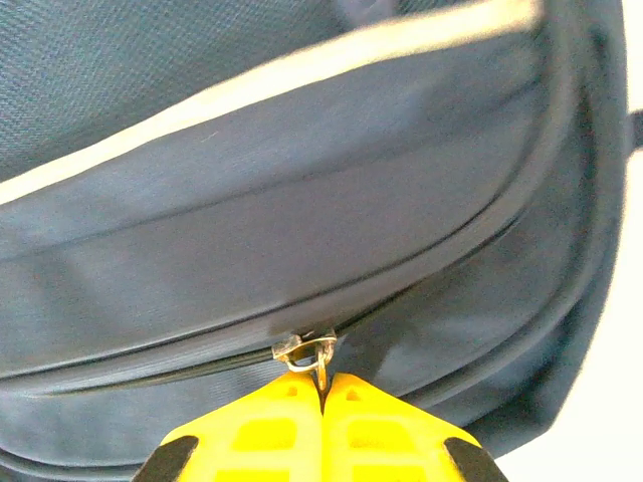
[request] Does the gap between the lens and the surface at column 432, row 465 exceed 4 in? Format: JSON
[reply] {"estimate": false}
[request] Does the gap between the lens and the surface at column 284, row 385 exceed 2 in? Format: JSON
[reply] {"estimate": true}
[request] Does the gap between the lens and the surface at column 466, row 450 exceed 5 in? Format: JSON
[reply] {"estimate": false}
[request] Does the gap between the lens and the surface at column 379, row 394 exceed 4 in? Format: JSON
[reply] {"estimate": false}
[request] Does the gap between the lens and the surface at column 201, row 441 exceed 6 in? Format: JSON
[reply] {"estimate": false}
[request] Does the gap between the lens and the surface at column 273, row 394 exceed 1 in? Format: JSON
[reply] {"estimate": true}
